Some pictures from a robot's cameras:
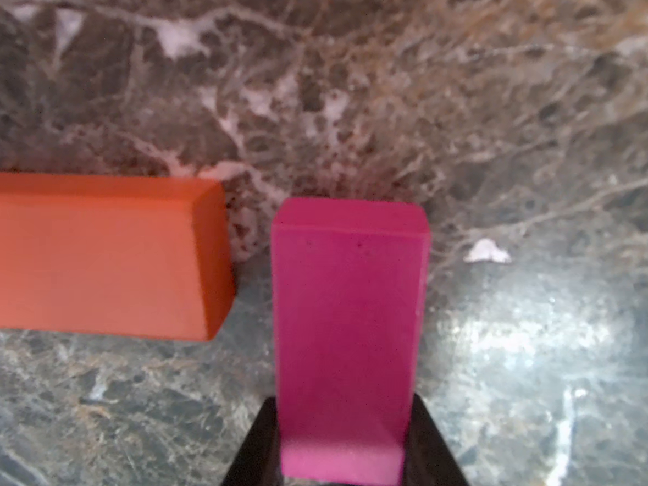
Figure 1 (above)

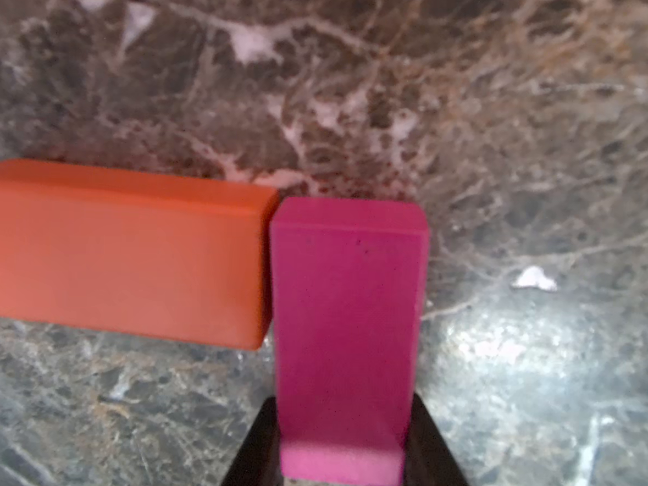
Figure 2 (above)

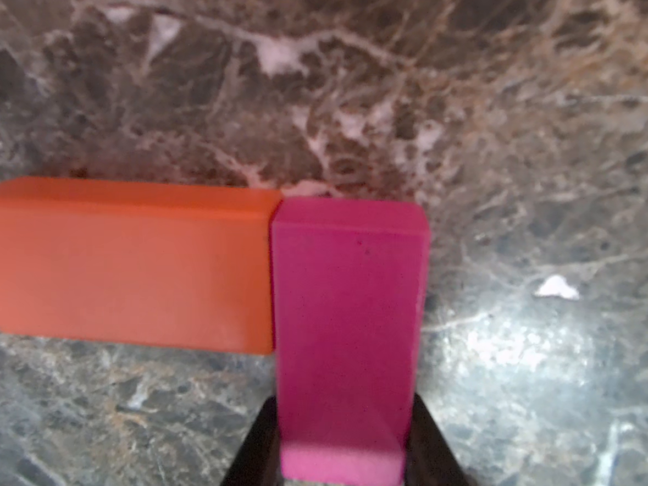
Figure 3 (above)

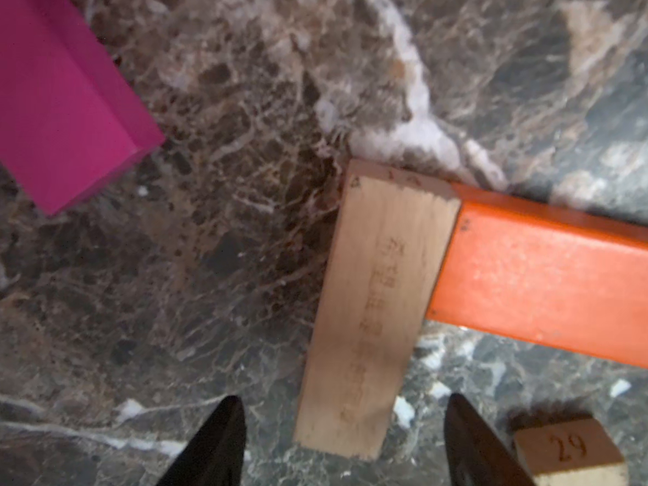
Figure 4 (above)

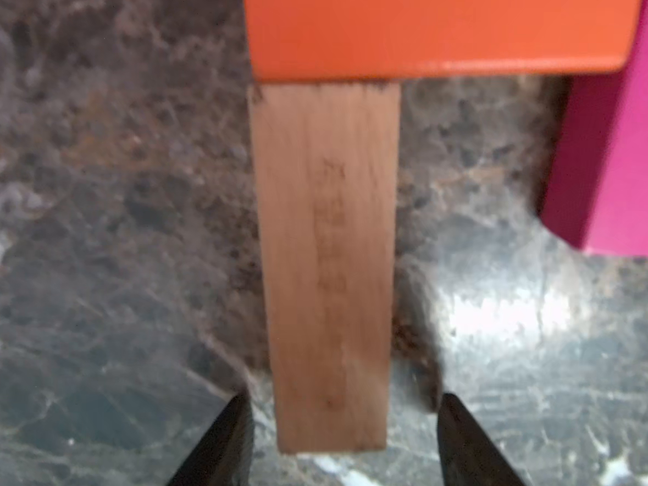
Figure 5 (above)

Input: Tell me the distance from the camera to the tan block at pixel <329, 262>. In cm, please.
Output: about 6.8 cm
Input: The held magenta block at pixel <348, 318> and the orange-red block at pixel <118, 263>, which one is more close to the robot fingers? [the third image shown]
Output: the held magenta block
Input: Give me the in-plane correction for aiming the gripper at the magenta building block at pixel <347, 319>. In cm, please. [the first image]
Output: right 0.1 cm, up 3.8 cm
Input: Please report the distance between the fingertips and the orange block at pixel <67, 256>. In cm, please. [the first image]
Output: about 7.1 cm
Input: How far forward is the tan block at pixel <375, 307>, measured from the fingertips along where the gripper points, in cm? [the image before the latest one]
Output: about 0.7 cm
